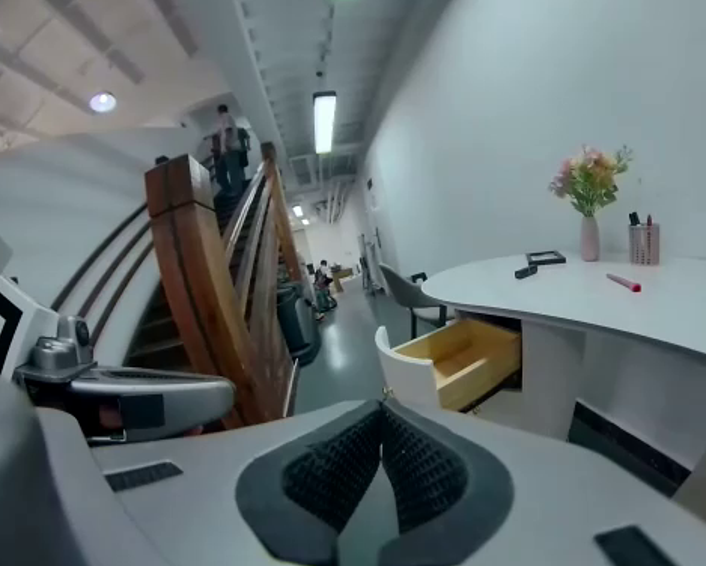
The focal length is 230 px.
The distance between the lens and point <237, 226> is 110.4 cm.
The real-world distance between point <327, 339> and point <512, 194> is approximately 242.2 cm.
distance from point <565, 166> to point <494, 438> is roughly 77.1 cm
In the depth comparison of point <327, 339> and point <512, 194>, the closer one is point <512, 194>.
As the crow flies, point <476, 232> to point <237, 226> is 134.9 cm.
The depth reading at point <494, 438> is 5.7 cm.
